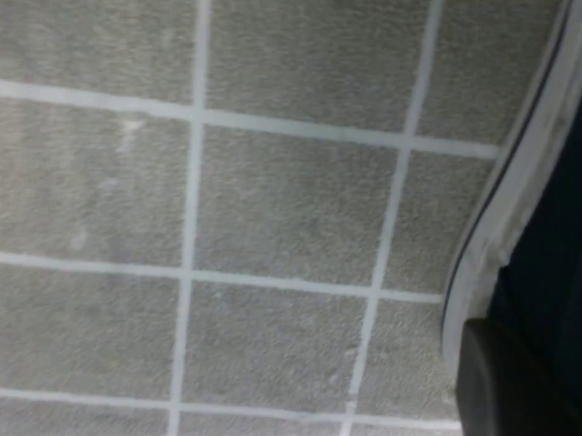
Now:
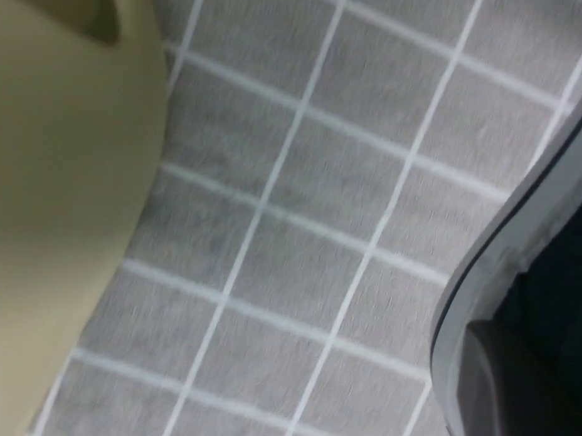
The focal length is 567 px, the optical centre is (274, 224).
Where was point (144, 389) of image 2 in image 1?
out of view
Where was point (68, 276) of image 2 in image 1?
out of view
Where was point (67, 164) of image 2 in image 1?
out of view
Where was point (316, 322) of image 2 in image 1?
out of view
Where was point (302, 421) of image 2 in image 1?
out of view
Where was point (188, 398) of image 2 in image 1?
out of view
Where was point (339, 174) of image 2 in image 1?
out of view
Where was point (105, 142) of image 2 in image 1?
out of view
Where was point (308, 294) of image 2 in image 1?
out of view
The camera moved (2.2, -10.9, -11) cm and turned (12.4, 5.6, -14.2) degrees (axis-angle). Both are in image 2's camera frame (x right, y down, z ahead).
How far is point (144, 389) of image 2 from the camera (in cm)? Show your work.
Match in image 1: out of view, so can't triangulate
Depth by eye ≈ 24.0 cm
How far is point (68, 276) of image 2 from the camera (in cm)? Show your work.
Match in image 1: out of view, so can't triangulate
Depth by eye ≈ 18.2 cm
